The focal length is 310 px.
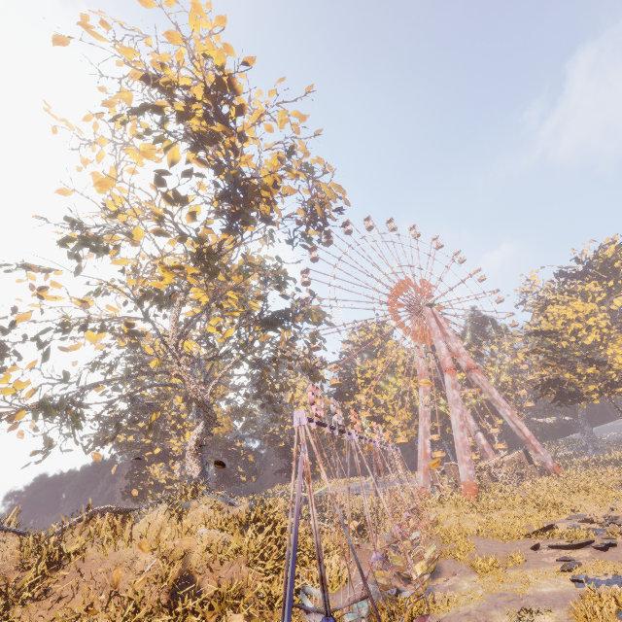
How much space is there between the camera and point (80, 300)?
16.4 m

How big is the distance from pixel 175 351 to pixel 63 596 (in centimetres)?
1275

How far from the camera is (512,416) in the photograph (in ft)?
139

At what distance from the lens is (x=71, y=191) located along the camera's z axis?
67.9 feet

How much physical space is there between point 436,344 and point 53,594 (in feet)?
150

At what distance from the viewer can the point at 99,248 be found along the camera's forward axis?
13375mm

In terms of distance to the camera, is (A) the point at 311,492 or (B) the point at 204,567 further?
(B) the point at 204,567

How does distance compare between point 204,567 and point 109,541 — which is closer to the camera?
point 204,567

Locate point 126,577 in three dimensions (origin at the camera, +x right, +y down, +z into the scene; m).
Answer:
(-7.95, 11.52, 13.43)

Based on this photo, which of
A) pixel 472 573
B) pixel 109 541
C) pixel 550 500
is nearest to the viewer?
pixel 472 573

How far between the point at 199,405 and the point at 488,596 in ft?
59.9

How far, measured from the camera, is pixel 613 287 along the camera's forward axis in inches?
1967

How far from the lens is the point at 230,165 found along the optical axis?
1830cm

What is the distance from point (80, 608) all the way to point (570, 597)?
1754cm

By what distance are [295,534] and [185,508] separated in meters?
15.9

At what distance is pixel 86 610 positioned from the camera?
8.36m

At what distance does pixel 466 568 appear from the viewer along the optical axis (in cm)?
1424

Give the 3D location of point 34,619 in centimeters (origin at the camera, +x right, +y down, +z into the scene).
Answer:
(-1046, 1167, 1177)

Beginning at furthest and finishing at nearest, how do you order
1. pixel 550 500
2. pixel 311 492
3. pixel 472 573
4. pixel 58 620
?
pixel 550 500 > pixel 472 573 > pixel 58 620 > pixel 311 492

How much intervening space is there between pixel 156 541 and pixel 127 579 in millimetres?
1610

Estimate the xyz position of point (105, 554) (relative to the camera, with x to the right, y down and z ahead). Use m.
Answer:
(-9.48, 11.23, 14.34)

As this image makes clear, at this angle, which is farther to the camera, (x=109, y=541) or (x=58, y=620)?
(x=109, y=541)

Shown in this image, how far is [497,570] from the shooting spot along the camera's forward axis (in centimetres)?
1307
